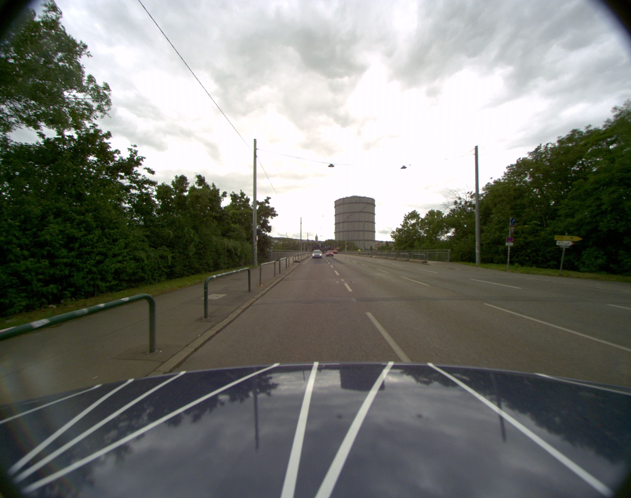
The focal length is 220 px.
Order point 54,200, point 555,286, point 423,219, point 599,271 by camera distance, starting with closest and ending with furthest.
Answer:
point 54,200
point 555,286
point 599,271
point 423,219

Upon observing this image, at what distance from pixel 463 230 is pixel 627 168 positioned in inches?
585

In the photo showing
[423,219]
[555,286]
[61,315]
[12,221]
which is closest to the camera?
[12,221]

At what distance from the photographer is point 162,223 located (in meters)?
11.1

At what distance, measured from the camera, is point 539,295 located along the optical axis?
7656mm

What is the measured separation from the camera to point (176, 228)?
32.8ft

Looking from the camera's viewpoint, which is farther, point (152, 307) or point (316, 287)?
point (316, 287)

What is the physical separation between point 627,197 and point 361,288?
59.6ft

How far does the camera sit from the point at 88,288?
20.8 ft

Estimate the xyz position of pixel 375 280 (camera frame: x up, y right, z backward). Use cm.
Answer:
(-153, 306, -1162)

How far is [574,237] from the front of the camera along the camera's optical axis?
55.4ft

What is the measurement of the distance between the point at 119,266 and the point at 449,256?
26.0 m

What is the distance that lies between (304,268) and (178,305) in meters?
13.1

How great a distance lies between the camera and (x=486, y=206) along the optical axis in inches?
969

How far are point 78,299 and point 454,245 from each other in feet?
106

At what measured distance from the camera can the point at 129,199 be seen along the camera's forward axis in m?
7.48

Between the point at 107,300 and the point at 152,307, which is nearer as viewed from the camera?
the point at 152,307

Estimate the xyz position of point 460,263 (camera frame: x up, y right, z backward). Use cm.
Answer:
(-121, 1439, -2222)

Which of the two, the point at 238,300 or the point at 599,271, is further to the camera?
the point at 599,271

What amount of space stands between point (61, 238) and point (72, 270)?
1046mm

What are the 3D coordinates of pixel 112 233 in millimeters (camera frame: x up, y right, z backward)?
(560, -6362, -6894)

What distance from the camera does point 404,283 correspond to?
1046 centimetres

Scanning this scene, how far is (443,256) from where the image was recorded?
973 inches
